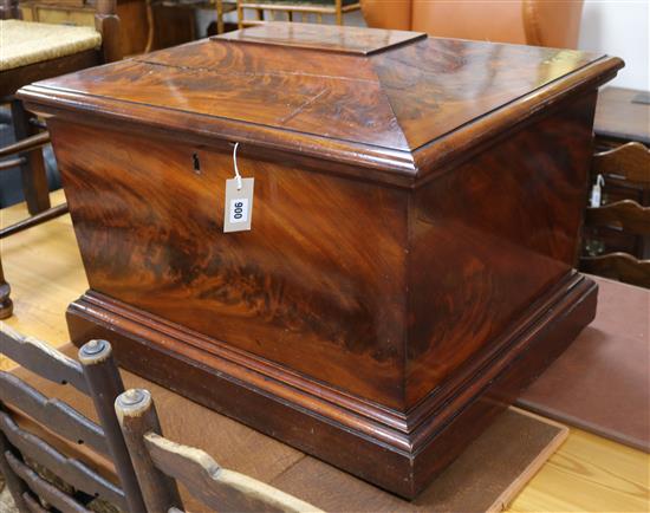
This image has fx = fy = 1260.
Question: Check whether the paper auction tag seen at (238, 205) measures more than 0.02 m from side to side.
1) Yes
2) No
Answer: 1

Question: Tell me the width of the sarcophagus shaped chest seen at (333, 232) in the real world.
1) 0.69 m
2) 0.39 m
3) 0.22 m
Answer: 1

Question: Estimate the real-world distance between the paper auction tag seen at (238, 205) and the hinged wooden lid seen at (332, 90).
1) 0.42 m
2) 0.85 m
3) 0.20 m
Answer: 3

